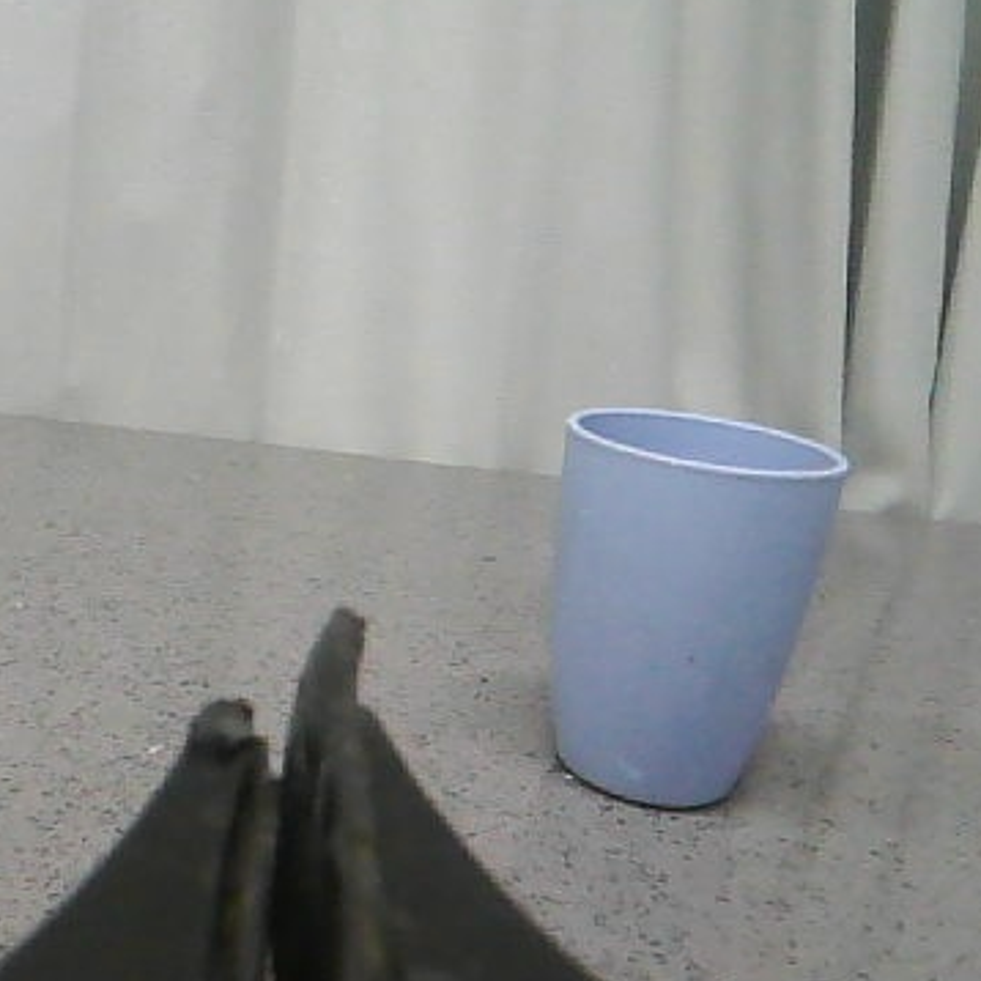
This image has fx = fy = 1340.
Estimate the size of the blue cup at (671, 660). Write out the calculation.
Physical size ≈ 12.1 cm
Edges: (648, 804), (712, 420)
Size in the image = √((712 - 648)² + (804 - 420)²) = 389 px
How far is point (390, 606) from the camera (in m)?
0.546
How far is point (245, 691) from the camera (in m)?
0.444
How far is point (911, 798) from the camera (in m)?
0.422
